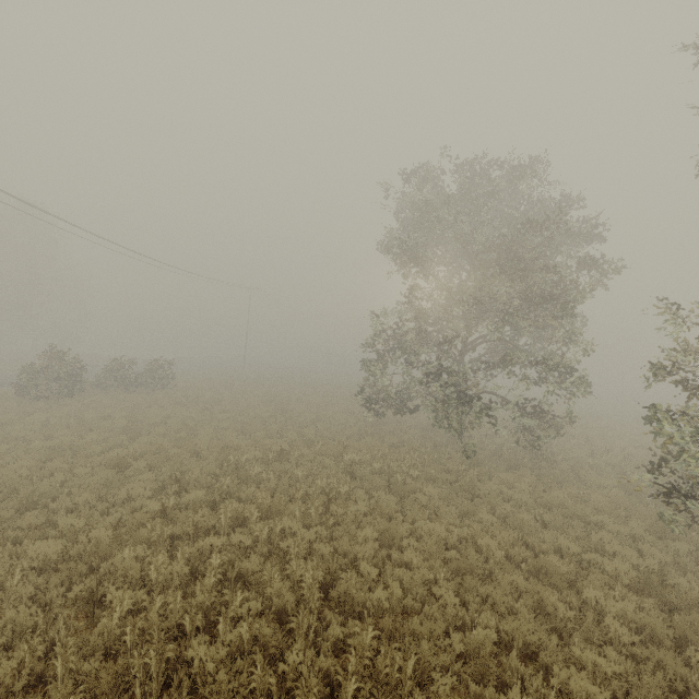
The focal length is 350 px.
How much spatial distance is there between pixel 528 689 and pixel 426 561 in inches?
117

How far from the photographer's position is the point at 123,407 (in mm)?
20375

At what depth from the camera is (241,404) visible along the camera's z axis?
24.1 m

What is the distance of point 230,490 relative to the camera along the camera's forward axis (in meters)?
10.9

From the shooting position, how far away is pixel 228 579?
22.8 feet

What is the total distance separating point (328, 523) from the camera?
9234 mm

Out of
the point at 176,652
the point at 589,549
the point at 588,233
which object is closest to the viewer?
the point at 176,652

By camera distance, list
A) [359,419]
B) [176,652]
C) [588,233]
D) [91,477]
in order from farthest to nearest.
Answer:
[359,419], [588,233], [91,477], [176,652]

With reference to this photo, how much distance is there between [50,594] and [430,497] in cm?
986

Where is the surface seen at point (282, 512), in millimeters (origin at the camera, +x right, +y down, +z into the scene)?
(-1868, 4540, 9719)

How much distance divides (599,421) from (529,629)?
1189 inches

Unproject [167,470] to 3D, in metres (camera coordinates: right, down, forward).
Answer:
(-6.31, 4.19, 12.13)

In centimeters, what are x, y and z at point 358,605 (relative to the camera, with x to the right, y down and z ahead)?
(18, 501, 683)

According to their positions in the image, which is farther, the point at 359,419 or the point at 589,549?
the point at 359,419

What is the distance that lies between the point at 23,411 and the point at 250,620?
19.3m

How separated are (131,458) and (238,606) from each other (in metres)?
9.34

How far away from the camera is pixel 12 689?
4.55 metres

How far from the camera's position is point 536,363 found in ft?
42.7

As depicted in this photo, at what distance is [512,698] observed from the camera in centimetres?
539

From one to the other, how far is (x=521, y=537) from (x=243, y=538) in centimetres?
726

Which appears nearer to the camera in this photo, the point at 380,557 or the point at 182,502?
the point at 380,557

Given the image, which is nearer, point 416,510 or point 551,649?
point 551,649
